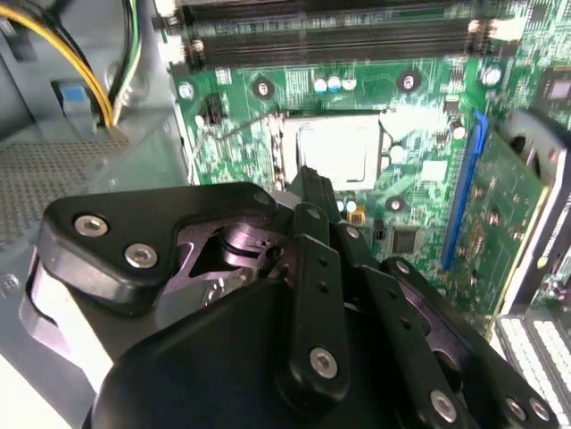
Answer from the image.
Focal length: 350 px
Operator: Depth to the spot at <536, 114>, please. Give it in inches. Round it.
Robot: Around 6 in.
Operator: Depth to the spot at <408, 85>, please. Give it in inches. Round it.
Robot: Around 7 in.
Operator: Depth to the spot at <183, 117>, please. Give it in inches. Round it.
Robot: Around 8 in.
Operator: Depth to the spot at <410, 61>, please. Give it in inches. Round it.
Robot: Around 7 in.
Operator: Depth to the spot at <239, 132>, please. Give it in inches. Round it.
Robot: Around 8 in.
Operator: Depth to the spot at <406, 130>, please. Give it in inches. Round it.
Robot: Around 8 in.
